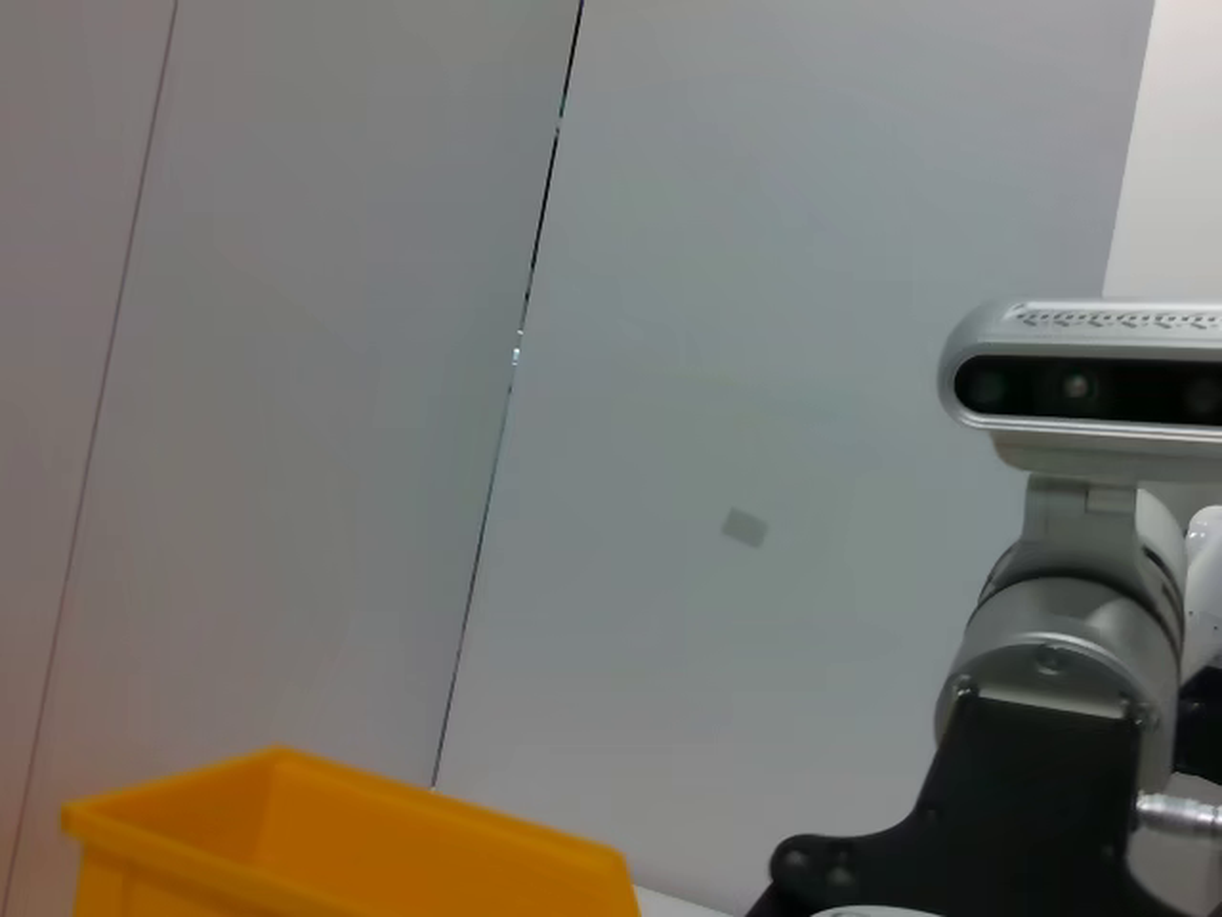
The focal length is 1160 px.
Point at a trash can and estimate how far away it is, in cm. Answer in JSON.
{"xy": [346, 841], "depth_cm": 54.4}
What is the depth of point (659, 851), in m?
0.830
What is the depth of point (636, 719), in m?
0.838
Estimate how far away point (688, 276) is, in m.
0.839
